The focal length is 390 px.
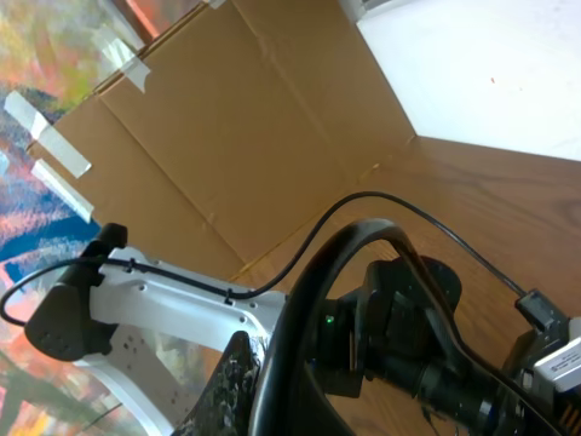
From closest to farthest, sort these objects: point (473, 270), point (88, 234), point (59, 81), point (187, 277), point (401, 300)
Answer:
point (401, 300) < point (187, 277) < point (473, 270) < point (59, 81) < point (88, 234)

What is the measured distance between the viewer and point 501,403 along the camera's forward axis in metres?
0.310

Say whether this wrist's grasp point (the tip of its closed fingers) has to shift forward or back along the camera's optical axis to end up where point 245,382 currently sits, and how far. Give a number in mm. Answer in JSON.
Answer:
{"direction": "back", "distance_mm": 26}

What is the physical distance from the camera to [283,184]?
106.8cm

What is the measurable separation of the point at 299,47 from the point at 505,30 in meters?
0.468

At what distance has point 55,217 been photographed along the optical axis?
92.4 cm

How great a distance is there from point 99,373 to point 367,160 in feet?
2.951

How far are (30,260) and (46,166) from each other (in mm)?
252

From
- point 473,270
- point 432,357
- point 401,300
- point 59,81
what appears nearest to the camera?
point 401,300

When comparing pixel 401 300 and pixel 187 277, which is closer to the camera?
pixel 401 300

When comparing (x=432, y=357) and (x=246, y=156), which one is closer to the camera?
(x=432, y=357)

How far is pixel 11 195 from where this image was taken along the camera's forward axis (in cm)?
88.1

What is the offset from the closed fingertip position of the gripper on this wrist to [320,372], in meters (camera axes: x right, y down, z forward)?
(0.034, 0.095, 0.240)

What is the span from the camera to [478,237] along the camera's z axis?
2.329 feet

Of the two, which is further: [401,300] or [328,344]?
[328,344]

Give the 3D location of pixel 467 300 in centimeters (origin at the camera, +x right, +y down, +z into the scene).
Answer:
(26.7, 12.6, 62.4)

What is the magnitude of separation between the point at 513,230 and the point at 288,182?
1.816 ft

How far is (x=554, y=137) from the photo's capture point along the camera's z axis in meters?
0.725

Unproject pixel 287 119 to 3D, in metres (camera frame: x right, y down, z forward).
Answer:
(-0.010, -0.255, 1.018)

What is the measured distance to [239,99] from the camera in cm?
96.9

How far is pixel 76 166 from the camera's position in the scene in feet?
2.964

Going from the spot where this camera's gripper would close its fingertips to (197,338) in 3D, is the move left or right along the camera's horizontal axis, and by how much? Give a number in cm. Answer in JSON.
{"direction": "left", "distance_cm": 7.3}

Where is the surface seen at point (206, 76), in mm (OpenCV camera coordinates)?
(-204, -341, 930)

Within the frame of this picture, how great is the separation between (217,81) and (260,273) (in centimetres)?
49.9

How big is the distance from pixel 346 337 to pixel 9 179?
903 millimetres

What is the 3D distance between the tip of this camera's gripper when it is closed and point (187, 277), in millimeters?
281

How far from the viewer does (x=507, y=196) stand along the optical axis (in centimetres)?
74.6
